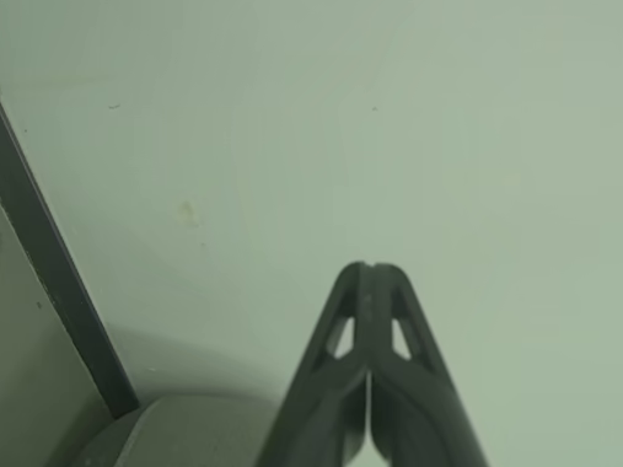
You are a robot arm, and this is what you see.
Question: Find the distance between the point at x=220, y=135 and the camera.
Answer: The camera is 56.4 cm from the point at x=220, y=135.

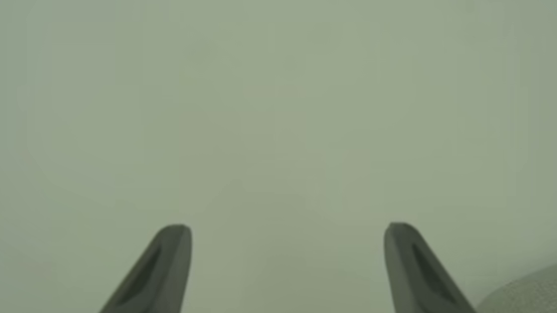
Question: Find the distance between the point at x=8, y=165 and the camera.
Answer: The camera is 48.2 cm from the point at x=8, y=165.

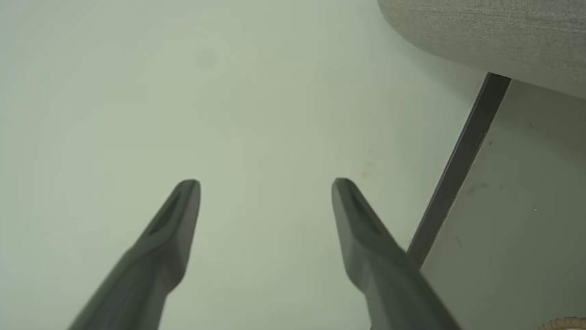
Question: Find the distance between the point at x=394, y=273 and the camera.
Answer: The camera is 7.6 cm from the point at x=394, y=273.

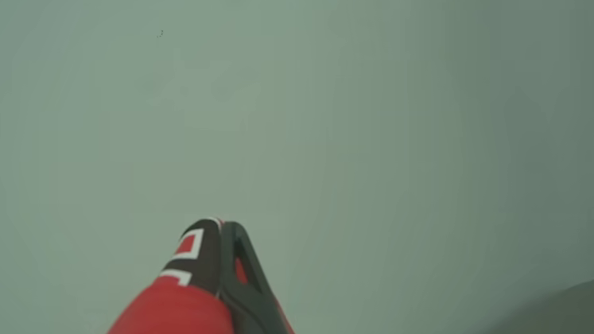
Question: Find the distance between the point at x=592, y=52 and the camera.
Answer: The camera is 77.1 cm from the point at x=592, y=52.

